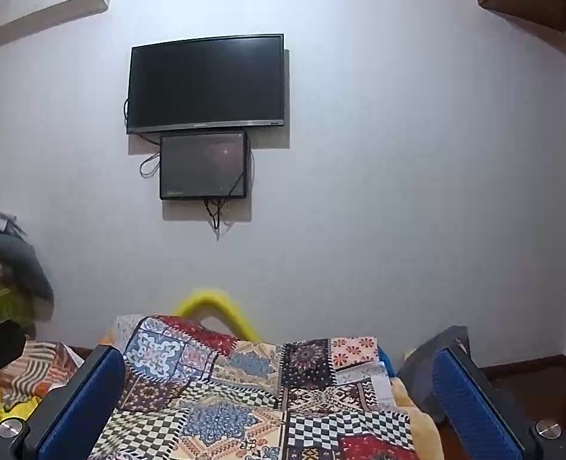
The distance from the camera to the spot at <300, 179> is 161.8 cm.
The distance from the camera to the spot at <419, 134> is 158.7 cm.
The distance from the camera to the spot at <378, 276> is 164.7 cm.
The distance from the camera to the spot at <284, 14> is 155.4 cm.
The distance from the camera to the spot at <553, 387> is 148.5 cm.
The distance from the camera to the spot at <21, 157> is 162.8 cm.
